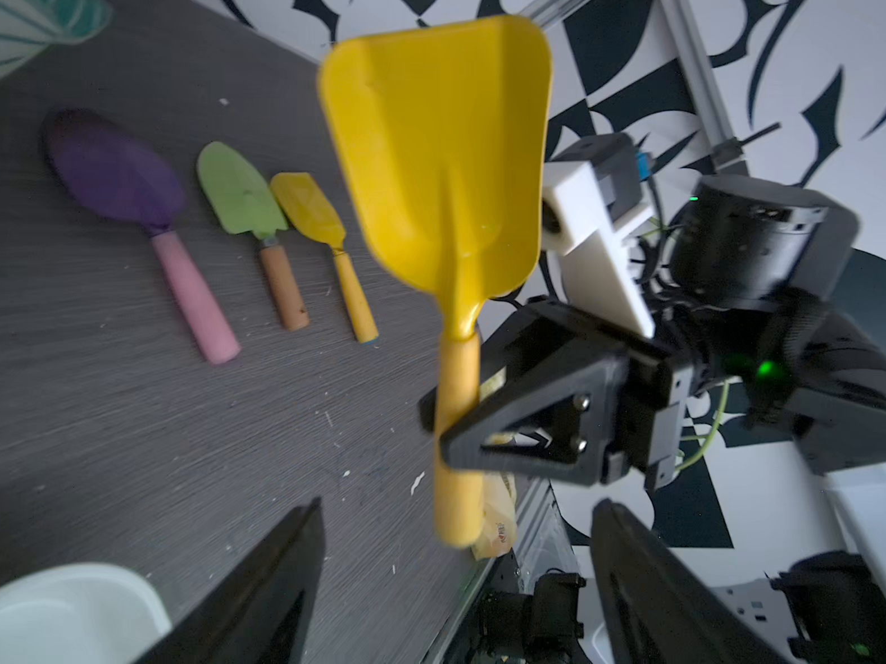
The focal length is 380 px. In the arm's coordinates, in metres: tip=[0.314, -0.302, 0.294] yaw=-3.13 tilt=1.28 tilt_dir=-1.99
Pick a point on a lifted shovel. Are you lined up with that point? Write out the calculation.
Lifted shovel: pixel (444, 183)
Spot straight below the gripper: (85, 564)
Error right in the picture ≈ -0.018 m (measured in the arm's xy plane; from this camera angle, the point appears right of the landing spot)
Error up in the picture ≈ 0.099 m
Picture right, in the arm's axes = (cos(yaw), sin(yaw)) = (cos(-3.13), sin(-3.13)) = (-1.000, -0.012)
Picture up, in the arm's axes = (-sin(yaw), cos(yaw)) = (0.012, -1.000)
Move = error right × picture right + error up × picture up = -0.018 × (-1.000, -0.012) + 0.099 × (0.012, -1.000) = (0.019, -0.099) m
New position = tip + move = (0.314, -0.302) + (0.019, -0.099) = (0.333, -0.401) m
Length of the move = √(0.019² + (-0.099)²) = 0.101 m
Lined up (within 0.02 m)? 0.101 ≥ 0.02, so no
